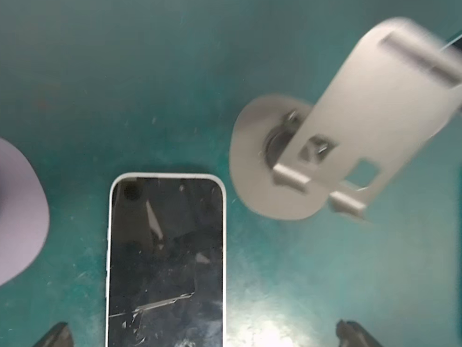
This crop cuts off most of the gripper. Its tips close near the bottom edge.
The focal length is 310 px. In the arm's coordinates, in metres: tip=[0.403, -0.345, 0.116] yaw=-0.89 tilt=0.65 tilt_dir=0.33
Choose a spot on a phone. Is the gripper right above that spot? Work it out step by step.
Phone: pixel (164, 343)
Where the gripper would land: (163, 275)
Gap right in the image ≈ 0.001 m
Gap up in the image ≈ -0.038 m
Image right, in the arm's axes = (cos(yaw), sin(yaw)) = (cos(-0.89), sin(-0.89)) = (0.629, -0.777)
Image up, in the arm's axes = (-sin(yaw), cos(yaw)) = (0.777, 0.629)
Move = gap right · image right + gap up · image up = 0.001 · (0.629, -0.777) + (-0.038) · (0.777, 0.629) = (-0.029, -0.025) m
Goal = tip + move = (0.403, -0.345) + (-0.029, -0.025) = (0.374, -0.370) m
Length of the move = √((-0.029)² + (-0.025)²) = 0.038 m
Lined up (within 0.02 m)? 0.038 ≥ 0.02, so no
